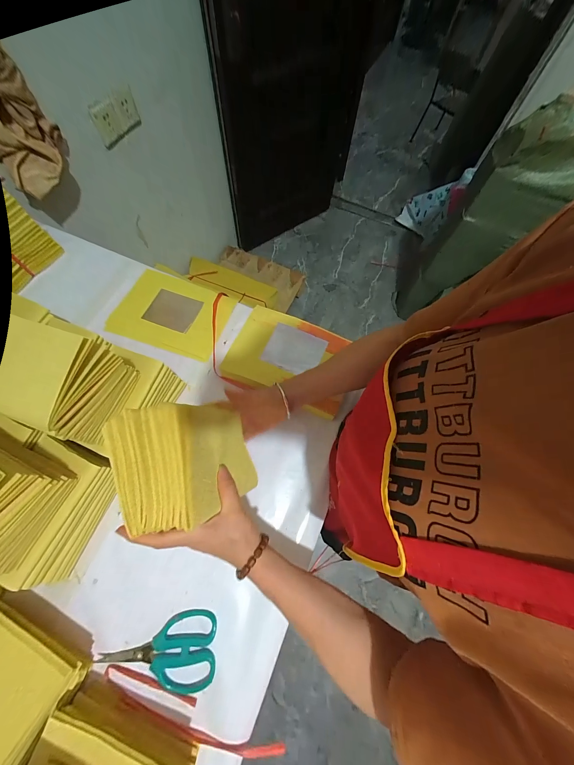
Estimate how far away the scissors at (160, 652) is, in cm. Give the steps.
Edges: (100, 664), (206, 609)
True span across the view ≈ 16.0 cm
Apparent span = √((206 − 100)² + (664 − 609)²) = 119 px
Focal length ≈ 260 px
Distance = focal length × true span ÷ apparent span = 260 × 16.0 ÷ 119 = 35.0 cm
